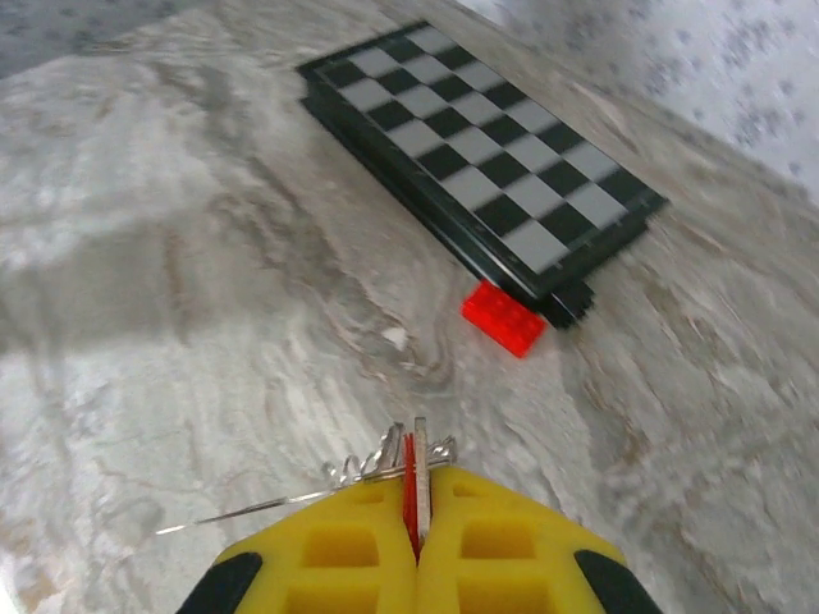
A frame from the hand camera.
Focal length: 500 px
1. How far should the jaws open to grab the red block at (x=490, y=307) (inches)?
Probably around 1.3 in.
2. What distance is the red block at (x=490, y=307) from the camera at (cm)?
About 40.2 cm from the camera.
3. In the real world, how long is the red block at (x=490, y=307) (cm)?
My estimate is 6.2 cm.
